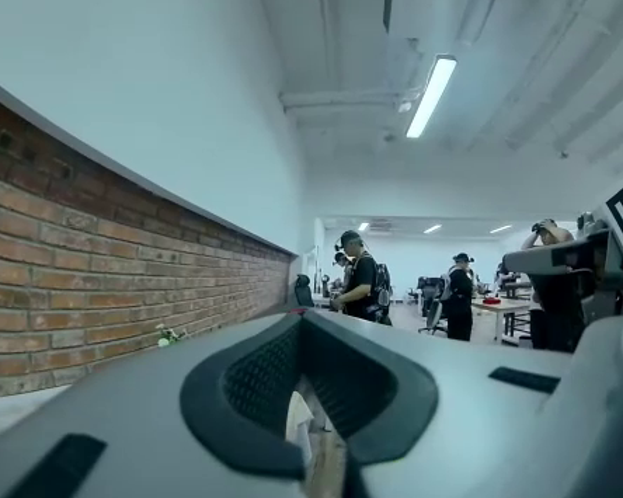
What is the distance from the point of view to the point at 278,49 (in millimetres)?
1409

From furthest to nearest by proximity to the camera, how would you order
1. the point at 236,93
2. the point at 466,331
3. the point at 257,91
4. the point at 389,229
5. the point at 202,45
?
1. the point at 389,229
2. the point at 466,331
3. the point at 257,91
4. the point at 236,93
5. the point at 202,45

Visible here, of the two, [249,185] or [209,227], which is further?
[249,185]

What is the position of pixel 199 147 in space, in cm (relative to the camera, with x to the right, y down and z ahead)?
(-46.6, -41.1, 74.5)

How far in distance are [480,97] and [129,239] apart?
3652mm

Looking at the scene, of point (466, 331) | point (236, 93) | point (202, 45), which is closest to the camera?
point (202, 45)

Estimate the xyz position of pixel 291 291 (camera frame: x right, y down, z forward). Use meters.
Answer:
(-0.310, 0.657, 3.295)

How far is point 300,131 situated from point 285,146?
2.842 feet

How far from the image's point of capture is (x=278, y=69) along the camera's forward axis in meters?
1.542

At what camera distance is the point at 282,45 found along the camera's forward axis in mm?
1366

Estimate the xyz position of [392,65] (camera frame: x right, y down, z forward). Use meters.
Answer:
(0.898, -1.883, 1.658)

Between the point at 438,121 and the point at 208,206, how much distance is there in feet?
10.990

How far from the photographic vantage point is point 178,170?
2.132ft

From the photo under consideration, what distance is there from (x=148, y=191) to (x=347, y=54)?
2193 millimetres

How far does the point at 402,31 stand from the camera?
36.87 inches

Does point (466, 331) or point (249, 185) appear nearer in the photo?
point (249, 185)

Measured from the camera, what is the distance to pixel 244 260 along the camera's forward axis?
1648 mm

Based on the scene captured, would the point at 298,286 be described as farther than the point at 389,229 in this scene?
No

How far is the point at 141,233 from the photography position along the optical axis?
660 mm

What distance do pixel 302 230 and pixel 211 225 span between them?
236.8 centimetres

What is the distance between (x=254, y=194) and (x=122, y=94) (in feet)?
3.435

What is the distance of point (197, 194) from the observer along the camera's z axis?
0.782 meters

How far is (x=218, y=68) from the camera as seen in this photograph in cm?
72.6
